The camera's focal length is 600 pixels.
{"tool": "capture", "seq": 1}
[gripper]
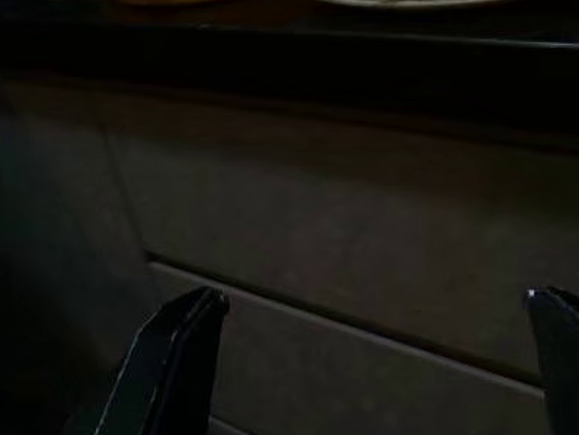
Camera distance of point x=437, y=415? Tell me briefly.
I'd say 44.7 cm.
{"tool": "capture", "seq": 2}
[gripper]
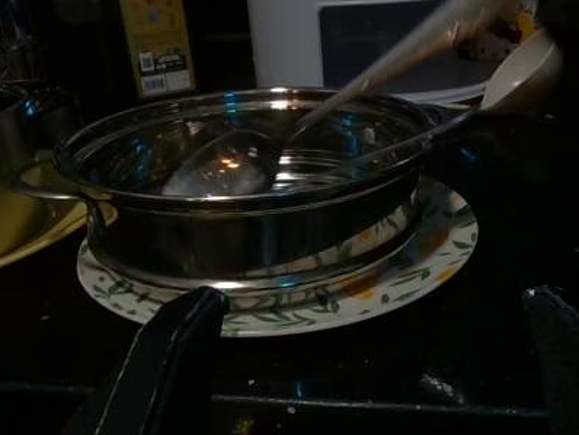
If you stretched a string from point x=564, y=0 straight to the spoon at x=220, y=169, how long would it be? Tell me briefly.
I get 17.6 cm.
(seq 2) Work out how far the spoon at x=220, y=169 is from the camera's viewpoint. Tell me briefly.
Roughly 30.7 cm from the viewpoint.
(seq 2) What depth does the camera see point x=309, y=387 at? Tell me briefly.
20.7 cm.
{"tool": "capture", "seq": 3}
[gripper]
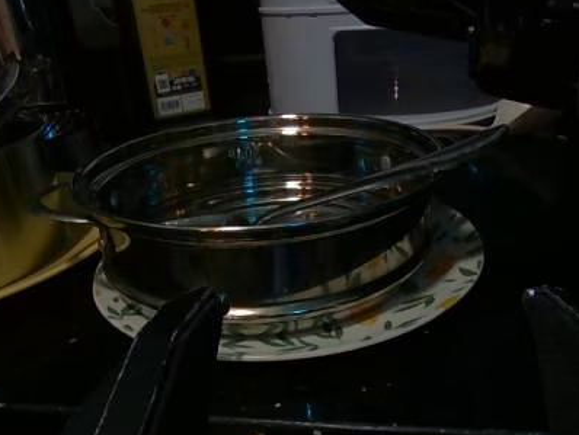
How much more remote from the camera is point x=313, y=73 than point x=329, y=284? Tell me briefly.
The gap is 26.1 cm.
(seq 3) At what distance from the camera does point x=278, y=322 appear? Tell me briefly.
It's 24.2 cm away.
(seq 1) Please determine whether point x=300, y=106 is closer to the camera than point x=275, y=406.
yes
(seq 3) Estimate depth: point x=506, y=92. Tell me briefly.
Roughly 20.5 cm.
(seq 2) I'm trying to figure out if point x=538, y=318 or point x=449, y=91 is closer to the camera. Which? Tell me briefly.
Point x=538, y=318, I think.
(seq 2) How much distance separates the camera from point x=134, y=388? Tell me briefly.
Point x=134, y=388 sits about 7.6 cm away.
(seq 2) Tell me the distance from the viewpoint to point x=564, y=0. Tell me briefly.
It's 19.8 cm away.
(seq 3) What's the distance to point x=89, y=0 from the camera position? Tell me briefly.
It's 56.5 cm away.
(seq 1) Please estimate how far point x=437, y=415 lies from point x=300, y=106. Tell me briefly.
Around 25.6 cm, point to point.
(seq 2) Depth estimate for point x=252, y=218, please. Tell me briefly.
That's 22.7 cm.
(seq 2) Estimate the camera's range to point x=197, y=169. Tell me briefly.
Roughly 30.7 cm.
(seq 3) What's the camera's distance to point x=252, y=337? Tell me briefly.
Depth: 24.3 cm.
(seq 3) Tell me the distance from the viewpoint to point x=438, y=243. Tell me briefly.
The depth is 29.0 cm.
